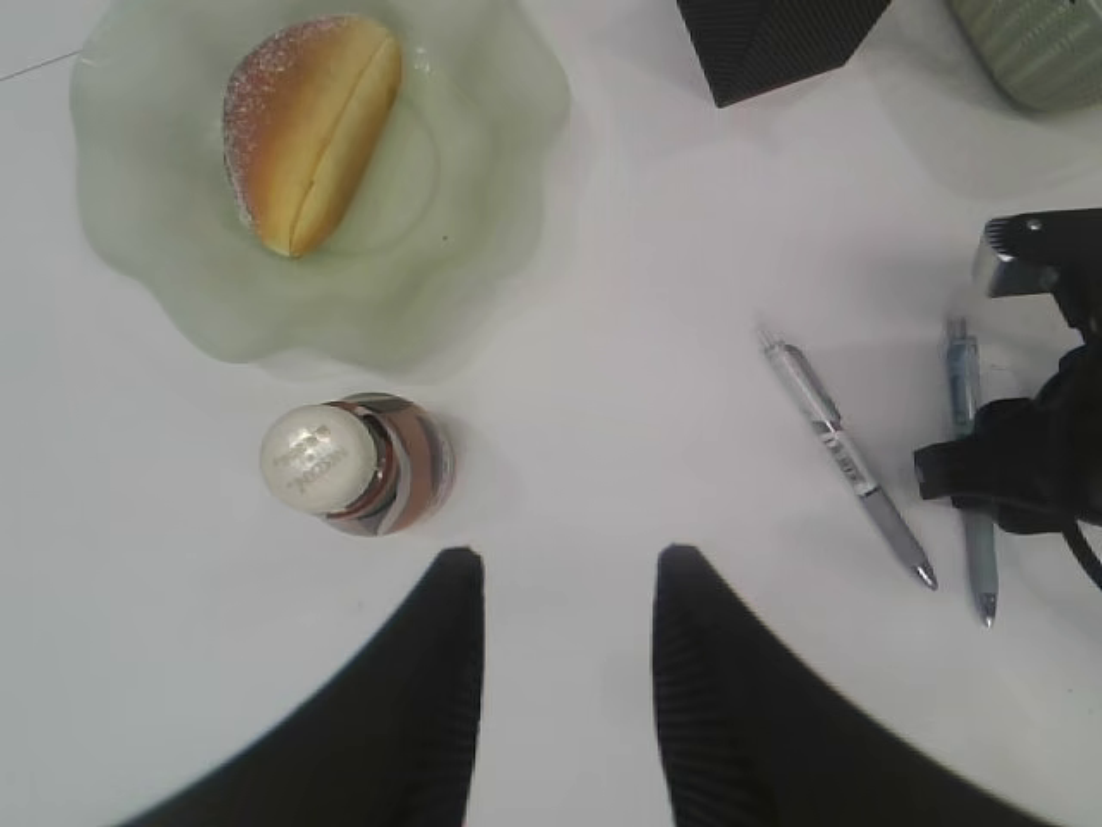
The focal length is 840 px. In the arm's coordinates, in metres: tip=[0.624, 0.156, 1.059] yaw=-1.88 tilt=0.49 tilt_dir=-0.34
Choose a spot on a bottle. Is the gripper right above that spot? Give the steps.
Bottle: at (365, 460)
Where the gripper would land: (548, 521)
Offset right in the image ≈ -0.056 m
Offset up in the image ≈ 0.025 m
Image right, in the arm's axes = (cos(yaw), sin(yaw)) = (cos(-1.88), sin(-1.88)) = (-0.304, -0.953)
Image up, in the arm's axes = (-sin(yaw), cos(yaw)) = (0.953, -0.304)
Move = offset right · image right + offset up · image up = -0.056 · (-0.304, -0.953) + 0.025 · (0.953, -0.304) = (0.041, 0.046) m
New position = tip + move = (0.624, 0.156) + (0.041, 0.046) = (0.665, 0.202) m
Length of the move = √(0.041² + 0.046²) = 0.062 m
Lined up (within 0.02 m)? 0.062 ≥ 0.02, so no
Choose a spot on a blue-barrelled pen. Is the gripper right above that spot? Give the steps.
Blue-barrelled pen: at (961, 354)
Where the gripper would land: (548, 521)
Offset right in the image ≈ 0.201 m
Offset up in the image ≈ 0.083 m
Image right, in the arm's axes = (cos(yaw), sin(yaw)) = (cos(-1.88), sin(-1.88)) = (-0.304, -0.953)
Image up, in the arm's axes = (-sin(yaw), cos(yaw)) = (0.953, -0.304)
Move = offset right · image right + offset up · image up = 0.201 · (-0.304, -0.953) + 0.083 · (0.953, -0.304) = (0.018, -0.217) m
New position = tip + move = (0.624, 0.156) + (0.018, -0.217) = (0.642, -0.061) m
Length of the move = √(0.018² + (-0.217)²) = 0.218 m
Lined up (within 0.02 m)? 0.218 ≥ 0.02, so no
